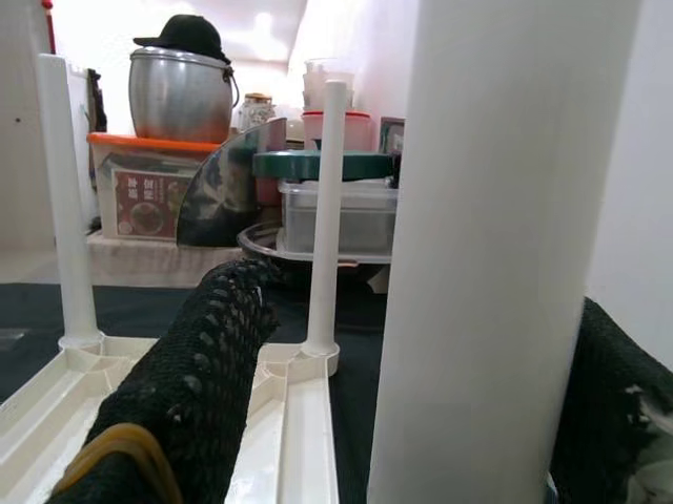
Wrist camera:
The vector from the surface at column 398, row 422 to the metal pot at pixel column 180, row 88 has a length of 116.6 centimetres.
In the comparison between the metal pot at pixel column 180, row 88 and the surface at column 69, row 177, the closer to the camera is the surface at column 69, row 177.
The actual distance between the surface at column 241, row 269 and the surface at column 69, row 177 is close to 49.8 centimetres.
